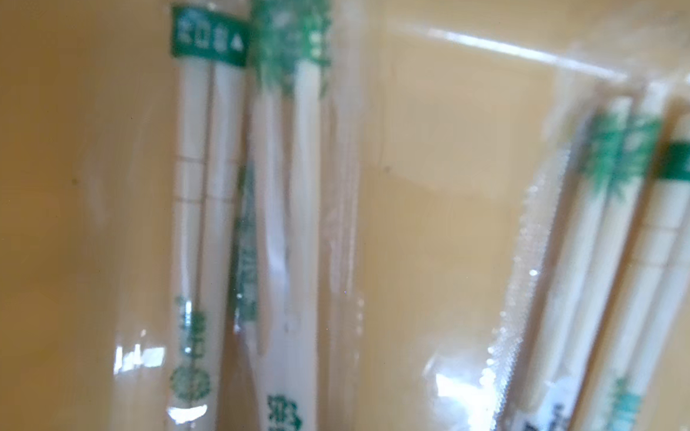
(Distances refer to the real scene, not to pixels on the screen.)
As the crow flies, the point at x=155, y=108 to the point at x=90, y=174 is 1.7 centimetres.
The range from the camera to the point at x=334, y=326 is 7.8 centimetres.
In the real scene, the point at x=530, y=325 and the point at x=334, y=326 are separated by 3.9 centimetres, point to point.
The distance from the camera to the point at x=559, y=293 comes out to 7.9 centimetres.
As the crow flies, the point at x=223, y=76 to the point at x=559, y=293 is 7.4 centimetres.
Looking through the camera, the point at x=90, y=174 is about 7.2 centimetres away.
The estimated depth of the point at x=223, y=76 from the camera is 7.1 centimetres.
